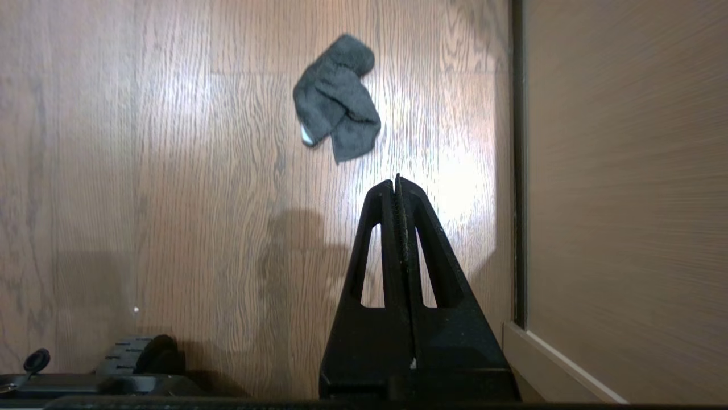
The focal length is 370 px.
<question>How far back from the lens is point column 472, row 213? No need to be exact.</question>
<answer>Approx. 61 cm.</answer>
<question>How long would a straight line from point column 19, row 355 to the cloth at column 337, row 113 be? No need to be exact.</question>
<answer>Approx. 66 cm.</answer>
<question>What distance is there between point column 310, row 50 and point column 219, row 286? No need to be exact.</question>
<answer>Approx. 42 cm.</answer>
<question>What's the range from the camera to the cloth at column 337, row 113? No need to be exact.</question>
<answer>Approx. 58 cm.</answer>
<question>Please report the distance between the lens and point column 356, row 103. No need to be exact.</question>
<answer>Approx. 56 cm.</answer>
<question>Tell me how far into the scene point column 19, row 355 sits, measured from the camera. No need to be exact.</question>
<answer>Approx. 59 cm.</answer>
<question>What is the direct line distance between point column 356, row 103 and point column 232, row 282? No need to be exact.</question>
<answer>Approx. 35 cm.</answer>
